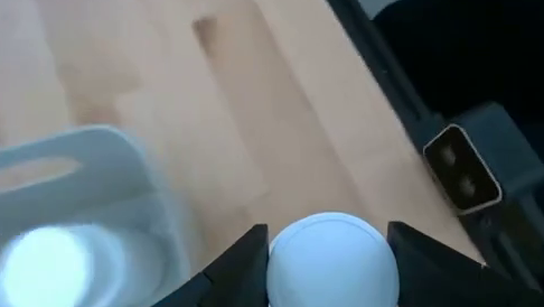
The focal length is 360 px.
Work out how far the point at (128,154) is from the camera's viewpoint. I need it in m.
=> ~0.156 m
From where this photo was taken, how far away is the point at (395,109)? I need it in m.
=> ~0.212 m
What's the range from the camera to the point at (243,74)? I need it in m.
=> ~0.229 m
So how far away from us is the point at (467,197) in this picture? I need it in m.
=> ~0.170 m
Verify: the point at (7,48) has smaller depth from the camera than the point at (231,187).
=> no
